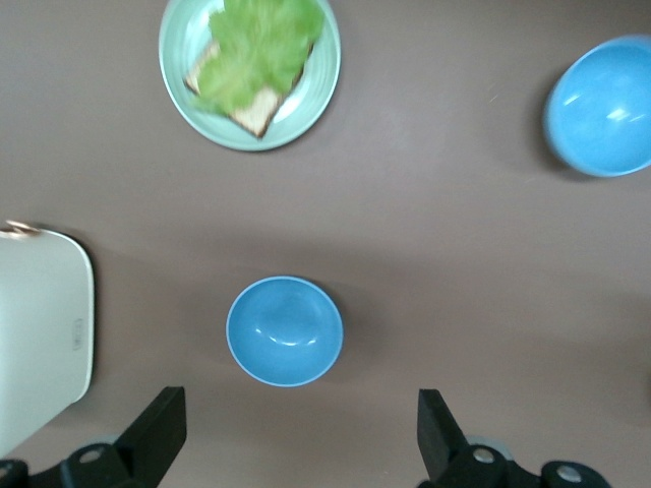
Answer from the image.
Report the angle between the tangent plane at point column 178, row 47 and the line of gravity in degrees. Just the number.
61
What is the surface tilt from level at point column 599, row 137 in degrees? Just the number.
10
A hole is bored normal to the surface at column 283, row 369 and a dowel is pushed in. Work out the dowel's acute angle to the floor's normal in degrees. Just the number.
60
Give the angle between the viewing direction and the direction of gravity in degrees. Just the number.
10
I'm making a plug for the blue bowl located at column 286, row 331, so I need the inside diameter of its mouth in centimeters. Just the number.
12.2
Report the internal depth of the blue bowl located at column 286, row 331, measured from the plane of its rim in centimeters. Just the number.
4.2
